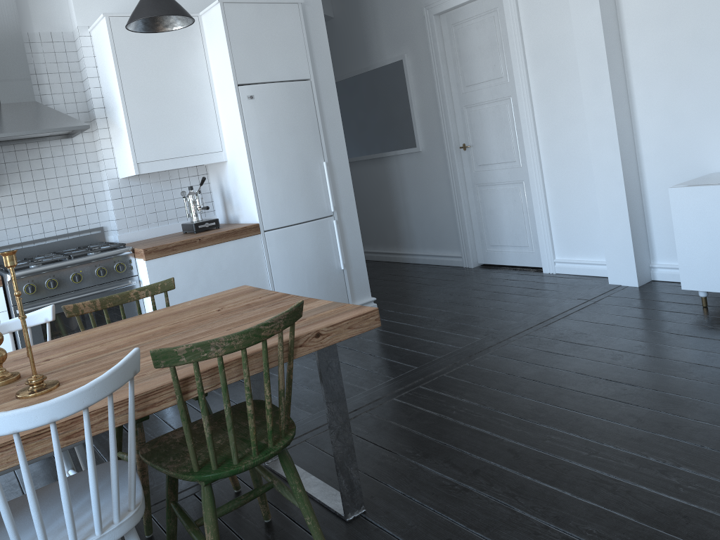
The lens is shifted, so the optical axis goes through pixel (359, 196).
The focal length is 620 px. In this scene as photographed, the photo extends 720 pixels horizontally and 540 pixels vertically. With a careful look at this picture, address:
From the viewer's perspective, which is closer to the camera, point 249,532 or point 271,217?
point 249,532

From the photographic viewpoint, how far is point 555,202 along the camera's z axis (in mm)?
4942

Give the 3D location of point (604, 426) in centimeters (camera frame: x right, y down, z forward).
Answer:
(97, 92, 246)

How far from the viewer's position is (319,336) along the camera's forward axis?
1.90m

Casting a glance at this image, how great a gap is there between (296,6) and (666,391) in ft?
10.9

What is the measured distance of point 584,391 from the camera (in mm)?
2795

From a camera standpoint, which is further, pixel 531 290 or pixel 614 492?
pixel 531 290

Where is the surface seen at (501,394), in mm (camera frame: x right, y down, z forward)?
(667, 935, 2915)

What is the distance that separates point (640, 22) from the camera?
415 centimetres

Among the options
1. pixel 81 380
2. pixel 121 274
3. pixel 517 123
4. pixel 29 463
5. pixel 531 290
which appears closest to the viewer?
pixel 81 380

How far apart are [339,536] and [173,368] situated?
910mm

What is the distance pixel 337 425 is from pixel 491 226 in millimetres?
3753

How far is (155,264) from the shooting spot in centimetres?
375

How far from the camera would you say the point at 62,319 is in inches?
142

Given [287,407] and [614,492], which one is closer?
[287,407]

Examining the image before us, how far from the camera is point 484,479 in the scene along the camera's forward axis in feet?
7.31

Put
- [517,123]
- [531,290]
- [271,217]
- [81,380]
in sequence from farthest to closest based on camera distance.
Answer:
[517,123] → [531,290] → [271,217] → [81,380]

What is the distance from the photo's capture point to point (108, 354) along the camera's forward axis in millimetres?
2053

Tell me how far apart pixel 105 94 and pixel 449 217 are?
3241 mm

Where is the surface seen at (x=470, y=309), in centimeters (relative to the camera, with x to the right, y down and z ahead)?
(79, 81, 444)

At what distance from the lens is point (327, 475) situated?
8.01 ft

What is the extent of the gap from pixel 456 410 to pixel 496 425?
24 cm

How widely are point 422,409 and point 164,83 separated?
106 inches
